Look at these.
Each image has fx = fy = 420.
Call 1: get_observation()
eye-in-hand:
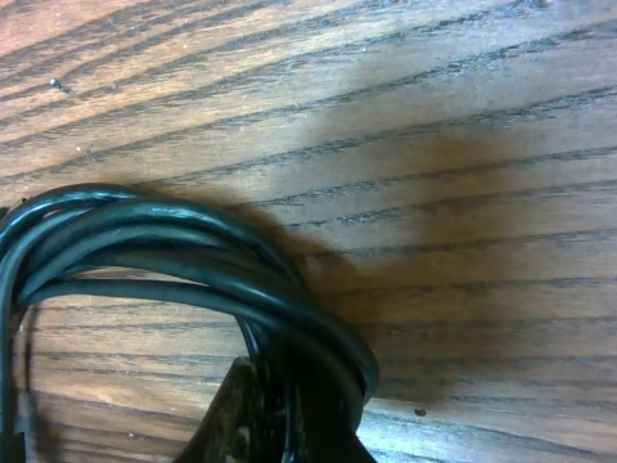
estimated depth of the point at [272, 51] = 9 centimeters.
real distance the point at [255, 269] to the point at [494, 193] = 5 centimeters.
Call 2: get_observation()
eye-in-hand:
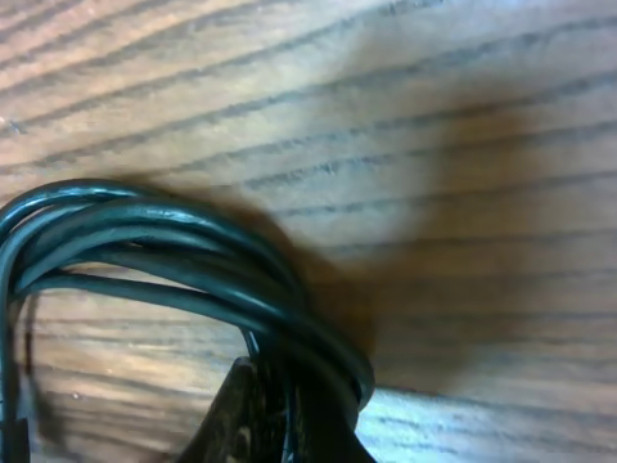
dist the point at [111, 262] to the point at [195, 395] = 4 centimeters.
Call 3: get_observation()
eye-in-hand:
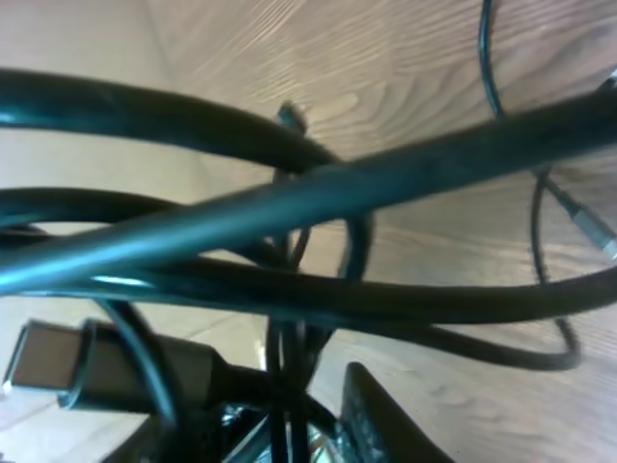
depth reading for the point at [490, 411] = 37 centimeters.
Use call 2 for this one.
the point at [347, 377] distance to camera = 9 centimeters.
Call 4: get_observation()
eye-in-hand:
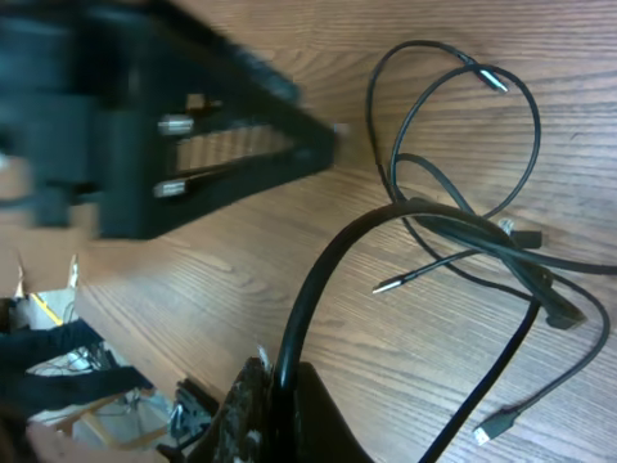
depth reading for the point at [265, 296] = 54 centimeters.
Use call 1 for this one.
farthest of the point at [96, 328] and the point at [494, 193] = The point at [96, 328].
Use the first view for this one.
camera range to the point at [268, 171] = 10 centimeters.
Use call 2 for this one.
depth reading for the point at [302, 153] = 9 centimeters.
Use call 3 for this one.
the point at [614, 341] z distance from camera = 26 centimeters.
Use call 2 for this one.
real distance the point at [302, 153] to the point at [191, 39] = 4 centimeters.
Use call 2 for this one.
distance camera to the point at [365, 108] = 8 centimeters.
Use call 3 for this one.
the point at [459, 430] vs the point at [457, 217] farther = The point at [459, 430].
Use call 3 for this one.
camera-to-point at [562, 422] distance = 31 centimeters.
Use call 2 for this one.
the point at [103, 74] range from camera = 10 centimeters.
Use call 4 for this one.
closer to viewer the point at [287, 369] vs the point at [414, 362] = The point at [287, 369].
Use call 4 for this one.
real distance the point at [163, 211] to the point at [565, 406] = 36 centimeters.
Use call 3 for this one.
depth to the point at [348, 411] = 9 centimeters.
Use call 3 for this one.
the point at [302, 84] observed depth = 42 centimeters.
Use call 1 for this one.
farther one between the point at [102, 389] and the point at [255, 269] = The point at [102, 389].
